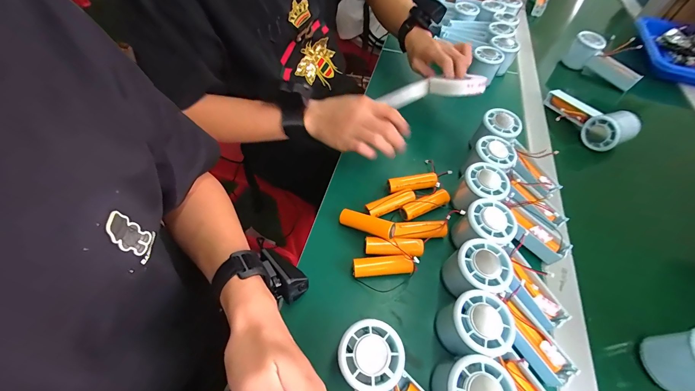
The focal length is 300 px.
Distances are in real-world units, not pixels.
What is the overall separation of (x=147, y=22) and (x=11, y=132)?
0.28 meters

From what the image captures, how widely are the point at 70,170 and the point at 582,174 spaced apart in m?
0.90

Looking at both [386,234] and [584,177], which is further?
[584,177]

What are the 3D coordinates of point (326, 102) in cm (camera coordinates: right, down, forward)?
(-3.0, -13.2, 42.1)

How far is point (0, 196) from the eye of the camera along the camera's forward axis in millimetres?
150

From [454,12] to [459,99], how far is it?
227mm

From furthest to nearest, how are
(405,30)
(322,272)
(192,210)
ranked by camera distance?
(405,30)
(322,272)
(192,210)

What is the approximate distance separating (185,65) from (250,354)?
38.4cm

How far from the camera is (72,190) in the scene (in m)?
0.18

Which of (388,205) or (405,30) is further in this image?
(405,30)

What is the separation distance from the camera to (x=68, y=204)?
17.7 cm

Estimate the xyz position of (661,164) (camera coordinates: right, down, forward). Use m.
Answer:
(0.714, -0.071, 0.674)

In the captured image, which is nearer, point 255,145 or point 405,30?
point 405,30

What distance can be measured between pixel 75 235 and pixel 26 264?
26mm

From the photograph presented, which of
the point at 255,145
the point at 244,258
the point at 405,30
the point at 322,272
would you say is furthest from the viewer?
the point at 255,145

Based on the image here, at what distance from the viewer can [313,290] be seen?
0.36 meters

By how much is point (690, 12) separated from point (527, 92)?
0.53m

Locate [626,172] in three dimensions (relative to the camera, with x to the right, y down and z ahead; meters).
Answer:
(0.644, -0.054, 0.683)

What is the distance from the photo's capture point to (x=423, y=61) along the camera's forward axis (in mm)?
510

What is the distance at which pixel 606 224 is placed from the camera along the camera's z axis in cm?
63.0

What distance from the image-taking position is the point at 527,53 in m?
0.66

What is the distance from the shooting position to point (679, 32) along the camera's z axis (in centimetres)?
71.6

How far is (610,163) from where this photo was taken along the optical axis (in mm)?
716
